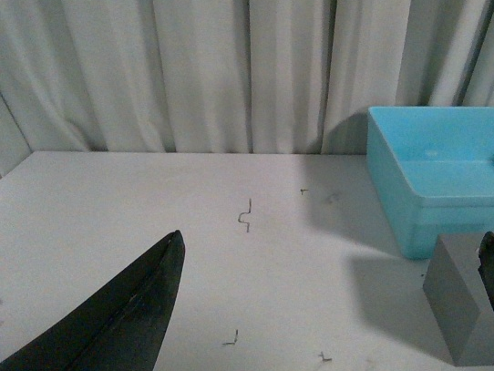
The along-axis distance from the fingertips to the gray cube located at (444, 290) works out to 6 in.
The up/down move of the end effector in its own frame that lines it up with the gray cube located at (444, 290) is 8 in down.
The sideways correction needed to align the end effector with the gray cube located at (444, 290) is 5 in right.
